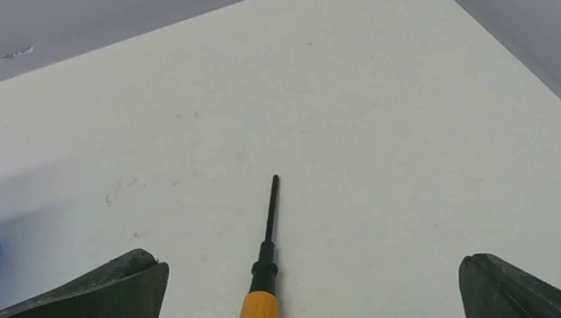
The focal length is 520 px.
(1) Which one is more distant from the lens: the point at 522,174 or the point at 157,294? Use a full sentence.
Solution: Comparing the point at 522,174 with the point at 157,294, the object at greater depth is the point at 522,174.
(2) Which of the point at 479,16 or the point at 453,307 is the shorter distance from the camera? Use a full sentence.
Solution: Looking at the point at 479,16 and the point at 453,307, what sits nearer the lens is the point at 453,307.
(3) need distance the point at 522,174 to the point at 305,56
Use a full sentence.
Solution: The Euclidean distance from the point at 522,174 to the point at 305,56 measures 22.6 centimeters.
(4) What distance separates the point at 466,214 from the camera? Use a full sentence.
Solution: Seen from the camera, the point at 466,214 lies at a depth of 30.7 centimeters.
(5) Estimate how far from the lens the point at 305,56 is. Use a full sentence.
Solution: Along the camera's viewing axis, the point at 305,56 is 47.4 centimeters out.
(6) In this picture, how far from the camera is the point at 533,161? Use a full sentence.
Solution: Along the camera's viewing axis, the point at 533,161 is 32.4 centimeters out.
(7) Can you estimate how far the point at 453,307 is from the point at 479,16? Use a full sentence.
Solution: The 3D distance between the point at 479,16 and the point at 453,307 comes to 32.8 centimeters.
